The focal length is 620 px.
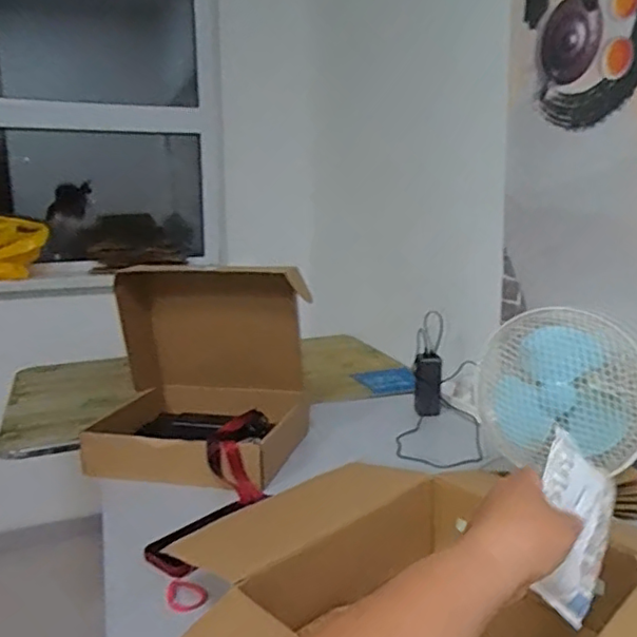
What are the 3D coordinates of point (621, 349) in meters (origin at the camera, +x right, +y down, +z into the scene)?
(0.360, 0.036, 0.708)

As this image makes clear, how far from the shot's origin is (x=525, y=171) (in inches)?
46.19

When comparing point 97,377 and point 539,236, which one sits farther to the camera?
point 97,377

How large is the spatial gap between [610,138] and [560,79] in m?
0.159

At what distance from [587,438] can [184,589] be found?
1.690ft

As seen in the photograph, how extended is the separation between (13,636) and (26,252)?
137.7 centimetres

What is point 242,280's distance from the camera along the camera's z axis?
1.172 metres

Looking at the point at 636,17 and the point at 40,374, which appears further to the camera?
the point at 40,374

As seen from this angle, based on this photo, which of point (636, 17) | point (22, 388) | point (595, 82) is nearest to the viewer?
point (636, 17)

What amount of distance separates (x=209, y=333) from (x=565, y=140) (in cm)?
76.6

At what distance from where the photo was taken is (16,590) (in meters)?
2.365

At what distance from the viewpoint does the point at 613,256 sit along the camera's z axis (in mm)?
984

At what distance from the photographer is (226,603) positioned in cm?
57.1

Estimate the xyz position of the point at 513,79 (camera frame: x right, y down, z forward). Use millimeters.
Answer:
(379, -466, 1153)

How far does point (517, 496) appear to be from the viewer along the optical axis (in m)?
0.457

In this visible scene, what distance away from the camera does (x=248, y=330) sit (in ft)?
4.104

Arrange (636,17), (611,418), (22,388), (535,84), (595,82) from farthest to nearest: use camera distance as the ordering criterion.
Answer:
(22,388) → (535,84) → (595,82) → (636,17) → (611,418)

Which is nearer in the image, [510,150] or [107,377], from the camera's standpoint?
[510,150]

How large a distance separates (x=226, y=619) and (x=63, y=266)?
2085 millimetres

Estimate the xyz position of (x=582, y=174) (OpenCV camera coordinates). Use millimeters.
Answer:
(463, -253, 1038)

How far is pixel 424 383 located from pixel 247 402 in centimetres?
37.4

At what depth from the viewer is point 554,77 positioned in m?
1.059

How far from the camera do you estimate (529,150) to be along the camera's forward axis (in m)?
1.147
